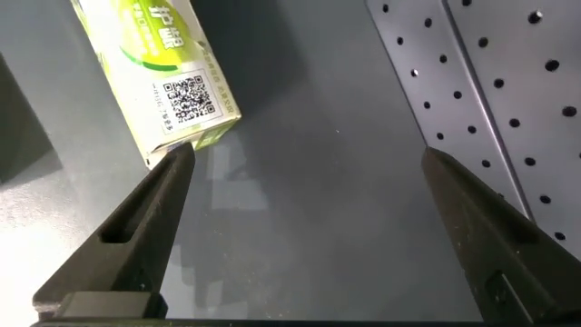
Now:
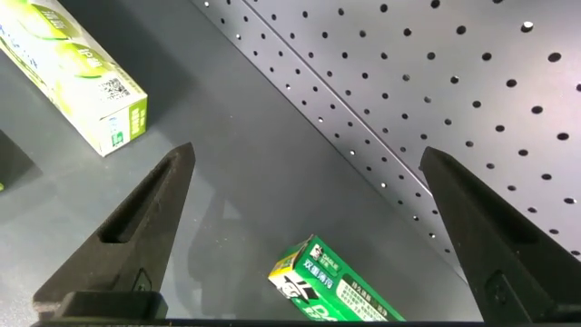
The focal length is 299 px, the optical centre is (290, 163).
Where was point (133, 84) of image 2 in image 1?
[225, 93]
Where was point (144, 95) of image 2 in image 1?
[236, 116]
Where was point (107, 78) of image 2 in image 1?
[185, 74]
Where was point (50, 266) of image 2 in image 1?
hidden
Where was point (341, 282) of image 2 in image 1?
out of view
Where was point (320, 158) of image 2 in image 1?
[421, 216]
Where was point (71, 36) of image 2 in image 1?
out of view
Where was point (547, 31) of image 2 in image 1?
out of view
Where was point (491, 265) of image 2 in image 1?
on the gripper
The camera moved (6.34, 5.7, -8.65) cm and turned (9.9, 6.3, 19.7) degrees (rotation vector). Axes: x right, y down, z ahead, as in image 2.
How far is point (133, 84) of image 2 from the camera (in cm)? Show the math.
In image 1: (225, 93)
Lens distortion: small
Without the rotation = (225, 93) rotated by (-9.9, -6.3, -19.7) degrees = (180, 175)
Parallax in y = 175 − 84 = 91 px
Pixels from centre = 175 − 163 = 12 px
Depth = (focal length × move down − pixels from centre × move ahead) / parallax = (299 × 5.7 − 12 × (-8.65)) / 91 = (1704.3 − (-103.8)) / 91 = 1808.1 / 91 = 19.9 cm
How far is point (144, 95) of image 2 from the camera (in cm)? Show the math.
In image 1: (236, 116)
Lens distortion: small
Without the rotation = (236, 116) rotated by (-9.9, -6.3, -19.7) degrees = (198, 194)
Parallax in y = 194 − 95 = 99 px
Pixels from centre = 194 − 163 = 31 px
Depth = (focal length × move down − pixels from centre × move ahead) / parallax = (299 × 5.7 − 31 × (-8.65)) / 99 = (1704.3 − (-268.15)) / 99 = 1972.45 / 99 = 19.9 cm
